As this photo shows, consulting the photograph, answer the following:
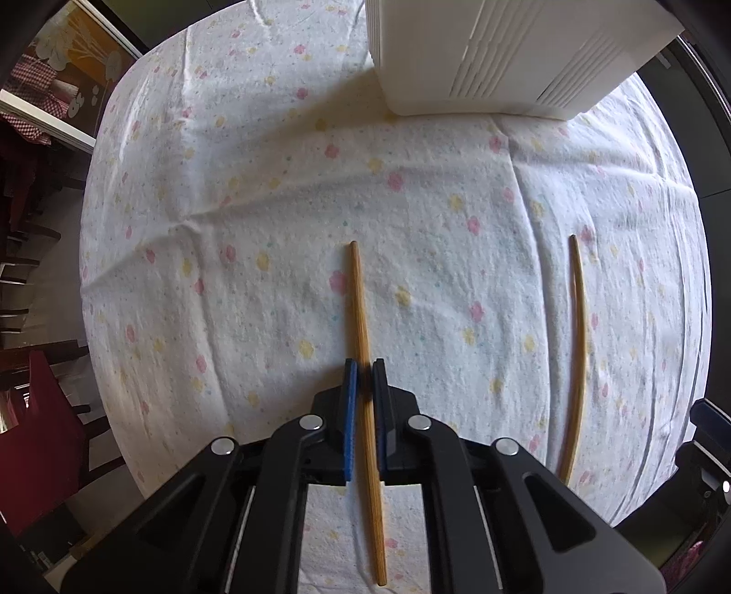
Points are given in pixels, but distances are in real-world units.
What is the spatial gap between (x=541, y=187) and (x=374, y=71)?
116 millimetres

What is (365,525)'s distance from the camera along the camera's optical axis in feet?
0.426

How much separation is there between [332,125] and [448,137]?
61mm

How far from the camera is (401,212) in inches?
5.01

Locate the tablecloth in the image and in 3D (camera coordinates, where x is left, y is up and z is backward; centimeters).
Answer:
[229, 229], at (6.9, 3.6, -13.1)

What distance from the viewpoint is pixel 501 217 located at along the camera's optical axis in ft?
0.409

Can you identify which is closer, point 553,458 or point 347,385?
point 347,385

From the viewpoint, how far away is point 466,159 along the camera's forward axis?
4.89 inches

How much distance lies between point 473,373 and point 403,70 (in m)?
0.143

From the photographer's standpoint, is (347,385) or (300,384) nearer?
(347,385)

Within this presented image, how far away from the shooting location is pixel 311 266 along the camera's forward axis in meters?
0.129

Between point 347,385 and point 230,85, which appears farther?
point 230,85

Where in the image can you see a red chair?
(41,439)

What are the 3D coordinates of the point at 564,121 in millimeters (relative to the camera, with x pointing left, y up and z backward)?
(-132, 116, -120)

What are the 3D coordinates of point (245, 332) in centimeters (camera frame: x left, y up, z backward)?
(5.9, -1.7, -13.2)

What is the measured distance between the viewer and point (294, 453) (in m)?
0.061

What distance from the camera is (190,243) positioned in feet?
0.432

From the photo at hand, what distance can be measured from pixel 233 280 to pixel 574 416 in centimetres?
20.9

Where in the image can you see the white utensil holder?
(498, 50)

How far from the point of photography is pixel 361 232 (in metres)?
0.128
